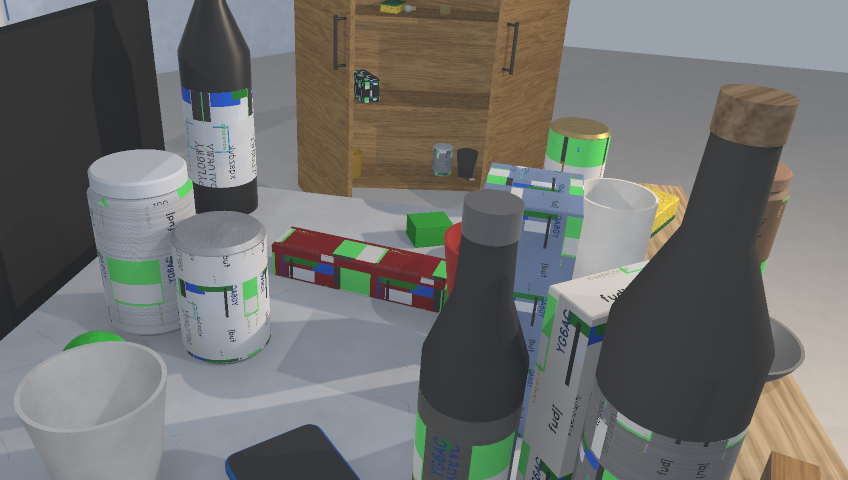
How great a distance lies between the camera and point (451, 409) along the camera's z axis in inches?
14.57

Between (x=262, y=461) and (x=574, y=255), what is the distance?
0.253m

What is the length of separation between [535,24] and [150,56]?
59.19 inches

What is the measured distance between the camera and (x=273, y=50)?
13.651ft

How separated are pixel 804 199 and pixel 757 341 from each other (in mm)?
2754

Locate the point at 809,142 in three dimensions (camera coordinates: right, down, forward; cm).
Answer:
(185.3, -46.9, 333.8)

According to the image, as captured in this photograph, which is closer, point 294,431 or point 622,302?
point 622,302

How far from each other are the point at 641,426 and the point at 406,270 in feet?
1.188

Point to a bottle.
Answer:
(475, 353)

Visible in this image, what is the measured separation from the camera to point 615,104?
3702 millimetres

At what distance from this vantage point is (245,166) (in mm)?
795

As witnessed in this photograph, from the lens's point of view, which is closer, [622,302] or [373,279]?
[622,302]

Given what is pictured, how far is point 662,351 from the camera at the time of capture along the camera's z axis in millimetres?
306

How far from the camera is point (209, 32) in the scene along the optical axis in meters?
0.719

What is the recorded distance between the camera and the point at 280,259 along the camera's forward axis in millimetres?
695

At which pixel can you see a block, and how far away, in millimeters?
[427,228], 769 millimeters

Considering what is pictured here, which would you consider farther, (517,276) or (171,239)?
(171,239)

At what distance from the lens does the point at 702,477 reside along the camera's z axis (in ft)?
1.075

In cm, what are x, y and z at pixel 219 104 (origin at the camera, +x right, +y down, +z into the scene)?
(-21.9, -14.5, 74.5)
